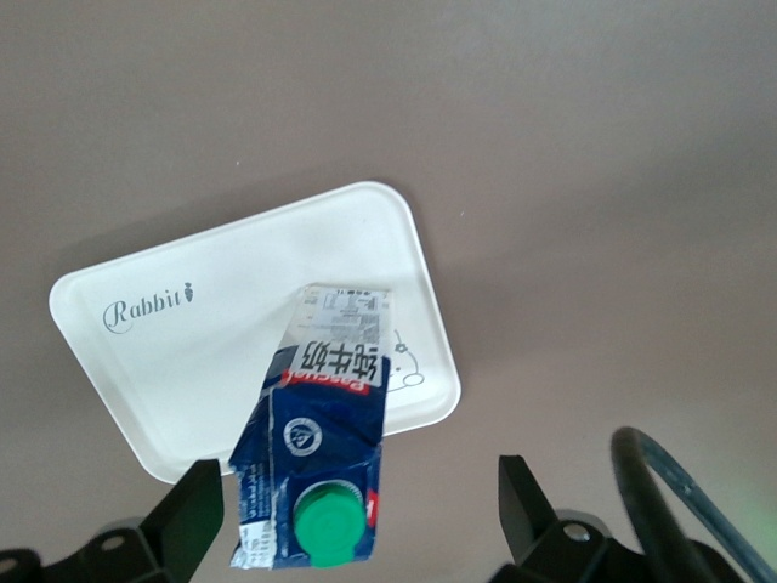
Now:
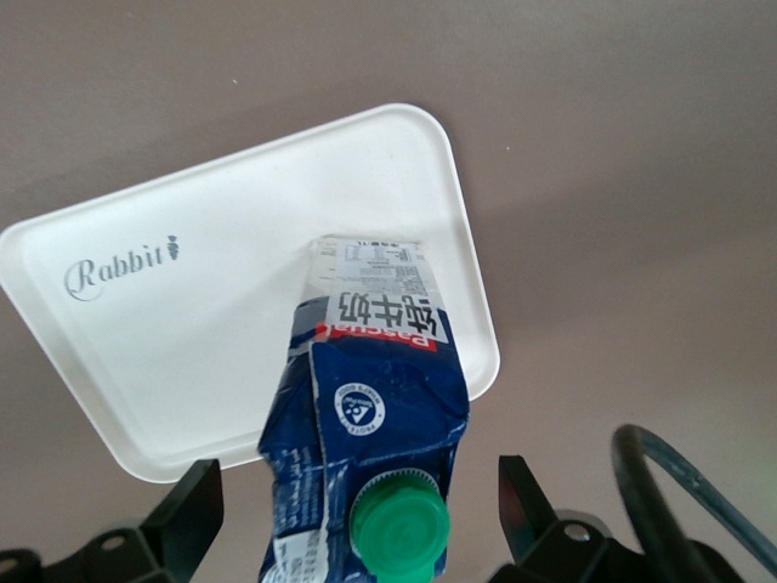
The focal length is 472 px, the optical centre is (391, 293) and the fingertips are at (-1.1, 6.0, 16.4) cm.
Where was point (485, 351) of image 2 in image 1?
[448, 381]
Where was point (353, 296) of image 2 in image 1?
[317, 346]
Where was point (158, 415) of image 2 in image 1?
[174, 426]
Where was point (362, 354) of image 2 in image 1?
[310, 396]
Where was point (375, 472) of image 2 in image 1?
[312, 481]
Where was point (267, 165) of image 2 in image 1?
[264, 229]
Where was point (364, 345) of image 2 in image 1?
[313, 389]
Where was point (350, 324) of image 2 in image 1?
[306, 372]
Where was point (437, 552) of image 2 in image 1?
[354, 540]
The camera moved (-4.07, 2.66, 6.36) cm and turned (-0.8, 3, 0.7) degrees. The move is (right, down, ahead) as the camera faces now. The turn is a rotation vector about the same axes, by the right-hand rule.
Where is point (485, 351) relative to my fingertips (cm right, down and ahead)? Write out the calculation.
Same point in image 1: (448, 381)
Lens distortion: small
Corrected for the turn = (448, 381) rotated by (0.8, -3, -0.7) degrees = (424, 373)
Shift in x = 424 − 485 = -61 px
Pixels from centre = 424 − 391 = 33 px
Depth = (focal length × move right − pixels from centre × move ahead) / shift = (472 × (-4.07) − 33 × 6.36) / (-61) = (-1921.04 − 209.88) / (-61) = -2130.92 / (-61) = 34.9 cm
Right of the camera = (x − centre x) × depth / focal length = (485 − 391) × 34.9 / 472 = 7.0 cm
Down from the camera = (y − centre y) × depth / focal length = (351 − 293) × 34.9 / 472 = 4.3 cm
From the fingertips = (right, down, depth) − fingertips = (7.0, 4.3, 34.9) − (-1.1, 6.0, 16.4) = (8.1, -1.7, 18.5) cm
Would closing now pinch that exact spot? no
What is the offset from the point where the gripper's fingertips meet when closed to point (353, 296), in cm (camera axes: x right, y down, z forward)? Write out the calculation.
Same point in image 1: (317, 346)
Lens distortion: small
Corrected for the turn = (317, 346) rotated by (0.8, -3, -0.7) degrees = (292, 341)
Shift in x = 292 − 353 = -61 px
Pixels from centre = 292 − 391 = -99 px
Depth = (focal length × move right − pixels from centre × move ahead) / shift = (472 × (-4.07) − (-99) × 6.36) / (-61) = (-1921.04 − (-629.64)) / (-61) = -1291.4 / (-61) = 21.2 cm
Right of the camera = (x − centre x) × depth / focal length = (353 − 391) × 21.2 / 472 = -1.7 cm
Down from the camera = (y − centre y) × depth / focal length = (296 − 293) × 21.2 / 472 = 0.1 cm
From the fingertips = (right, down, depth) − fingertips = (-1.7, 0.1, 21.2) − (-1.1, 6.0, 16.4) = (-0.6, -5.9, 4.8) cm
Would closing now pinch that exact spot? no
